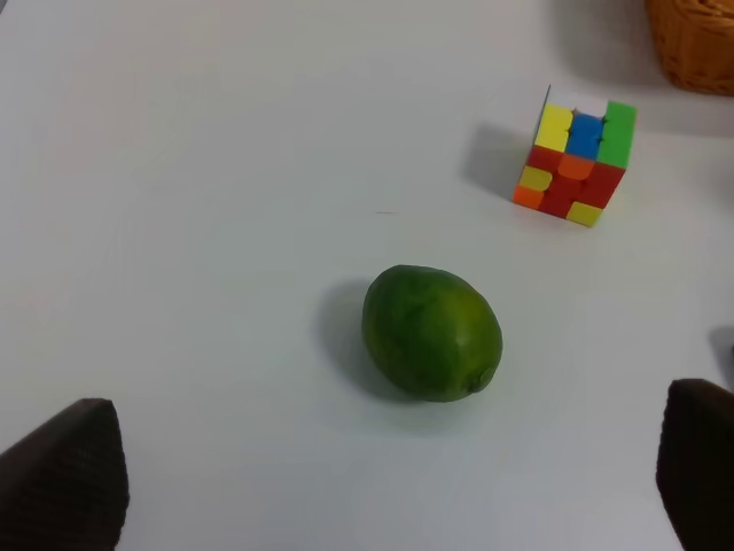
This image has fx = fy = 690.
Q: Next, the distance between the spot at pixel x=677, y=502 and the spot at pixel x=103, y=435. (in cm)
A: roughly 9.2 cm
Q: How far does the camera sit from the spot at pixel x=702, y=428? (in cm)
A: roughly 10.4 cm
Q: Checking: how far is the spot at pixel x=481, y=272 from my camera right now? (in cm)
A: roughly 29.4 cm
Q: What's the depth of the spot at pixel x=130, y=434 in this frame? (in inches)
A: roughly 9.9 in
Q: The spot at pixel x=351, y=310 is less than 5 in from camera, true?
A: nope
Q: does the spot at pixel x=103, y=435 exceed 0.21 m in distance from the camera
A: nope
